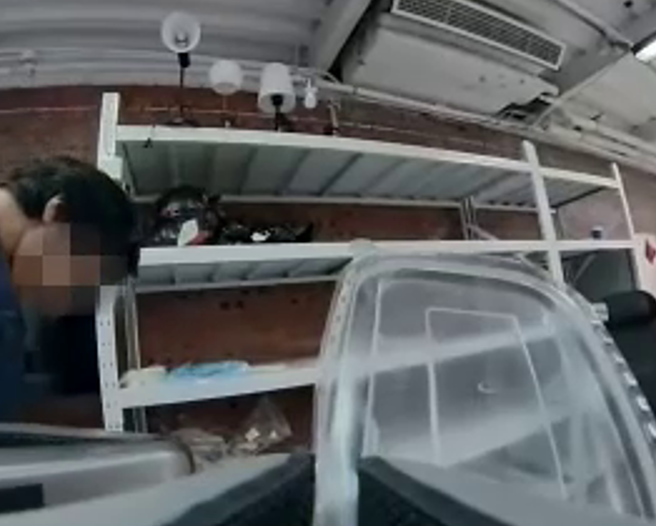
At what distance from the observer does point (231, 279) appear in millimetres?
1779

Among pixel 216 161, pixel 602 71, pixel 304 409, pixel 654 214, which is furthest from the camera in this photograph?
pixel 654 214

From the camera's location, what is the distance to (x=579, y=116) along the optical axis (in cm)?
265.2

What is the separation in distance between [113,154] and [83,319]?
568 millimetres

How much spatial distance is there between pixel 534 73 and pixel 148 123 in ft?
7.949

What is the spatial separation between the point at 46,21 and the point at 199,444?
2.292m

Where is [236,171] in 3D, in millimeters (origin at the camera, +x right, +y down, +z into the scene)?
(-395, -397, 1588)

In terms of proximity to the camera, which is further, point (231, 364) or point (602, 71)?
point (602, 71)

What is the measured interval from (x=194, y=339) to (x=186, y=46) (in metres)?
1.280

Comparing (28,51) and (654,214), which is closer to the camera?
(28,51)

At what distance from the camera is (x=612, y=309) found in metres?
1.510

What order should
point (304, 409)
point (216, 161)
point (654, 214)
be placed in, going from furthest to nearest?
point (654, 214) → point (304, 409) → point (216, 161)

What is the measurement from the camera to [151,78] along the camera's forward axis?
1.838 metres

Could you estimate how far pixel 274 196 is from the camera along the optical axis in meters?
1.948

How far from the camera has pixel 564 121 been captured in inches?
108.42

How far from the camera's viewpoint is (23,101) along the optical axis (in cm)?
160.0

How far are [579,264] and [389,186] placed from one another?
5.775 feet

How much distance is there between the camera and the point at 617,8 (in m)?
1.851

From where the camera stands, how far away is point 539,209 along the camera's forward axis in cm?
184.0

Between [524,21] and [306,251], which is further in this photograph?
[524,21]

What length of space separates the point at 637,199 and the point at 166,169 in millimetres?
4789

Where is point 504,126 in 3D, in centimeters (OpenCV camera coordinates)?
(137.0, -106.9, 269.9)

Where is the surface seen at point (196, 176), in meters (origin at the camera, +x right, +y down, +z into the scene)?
(-0.569, -0.377, 1.569)
